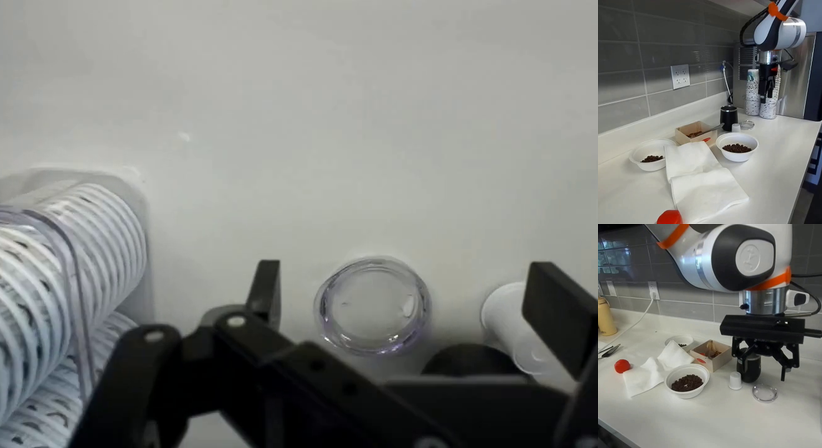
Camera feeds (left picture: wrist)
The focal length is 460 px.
Question: The lid at pixel [375, 306] less wide than 4.2 inches? Write 1 for yes and 0 for no.
Answer: 1

